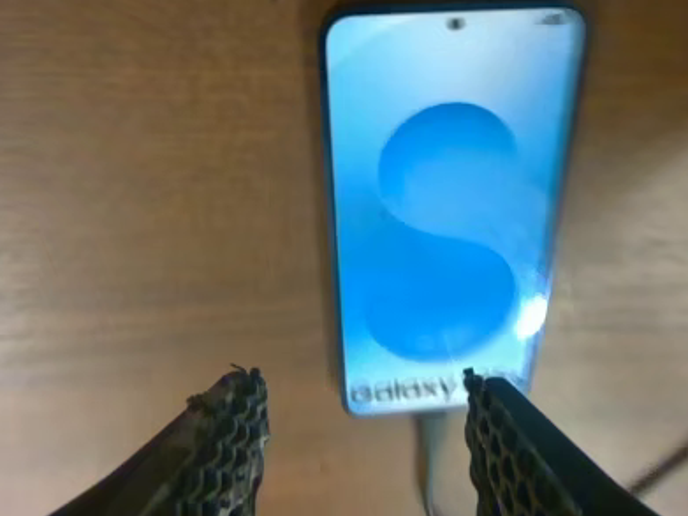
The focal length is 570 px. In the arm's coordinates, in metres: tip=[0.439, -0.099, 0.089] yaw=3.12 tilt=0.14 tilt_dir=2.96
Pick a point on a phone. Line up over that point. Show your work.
Phone: at (449, 76)
Spot straight below the gripper: (333, 179)
Gap right in the image ≈ 0.032 m
Gap up in the image ≈ 0.031 m
Image right, in the arm's axes = (cos(yaw), sin(yaw)) = (cos(3.12), sin(3.12)) = (-1.000, 0.022)
Image up, in the arm's axes = (-sin(yaw), cos(yaw)) = (-0.022, -1.000)
Move = gap right × image right + gap up × image up = 0.032 × (-1.000, 0.022) + 0.031 × (-0.022, -1.000) = (-0.033, -0.030) m
Goal = tip + move = (0.439, -0.099) + (-0.033, -0.030) = (0.406, -0.129) m
Length of the move = √((-0.033)² + (-0.030)²) = 0.045 m
Lined up to begin with (within 0.02 m)? 0.045 ≥ 0.02, so no
